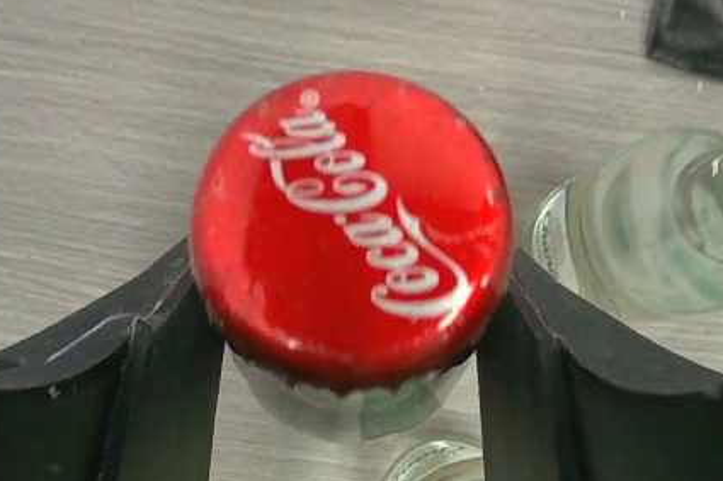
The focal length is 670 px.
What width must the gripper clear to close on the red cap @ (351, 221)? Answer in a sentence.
The red cap @ (351, 221) is roughly 1.9in across.
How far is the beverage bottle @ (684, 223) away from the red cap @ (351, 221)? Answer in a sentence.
The actual distance between the beverage bottle @ (684, 223) and the red cap @ (351, 221) is close to 5.5in.
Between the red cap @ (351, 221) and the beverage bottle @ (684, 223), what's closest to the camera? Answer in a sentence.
In the comparison between the red cap @ (351, 221) and the beverage bottle @ (684, 223), the closer to the camera is the red cap.
